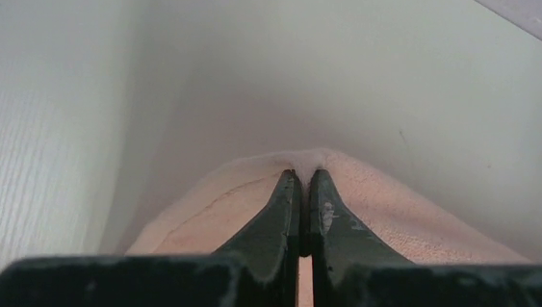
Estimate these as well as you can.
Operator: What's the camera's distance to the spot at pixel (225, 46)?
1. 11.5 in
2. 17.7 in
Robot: 1. 11.5 in
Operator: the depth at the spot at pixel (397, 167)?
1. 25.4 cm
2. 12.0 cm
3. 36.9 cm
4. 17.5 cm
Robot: 3. 36.9 cm
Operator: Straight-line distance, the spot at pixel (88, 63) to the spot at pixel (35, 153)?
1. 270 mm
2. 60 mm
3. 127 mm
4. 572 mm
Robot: 2. 60 mm
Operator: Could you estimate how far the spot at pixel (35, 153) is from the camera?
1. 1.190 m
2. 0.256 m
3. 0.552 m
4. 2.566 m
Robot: 2. 0.256 m
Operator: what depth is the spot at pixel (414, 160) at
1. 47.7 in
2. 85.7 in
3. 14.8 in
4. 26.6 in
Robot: 3. 14.8 in
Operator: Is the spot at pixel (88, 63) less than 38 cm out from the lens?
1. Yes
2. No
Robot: 1. Yes
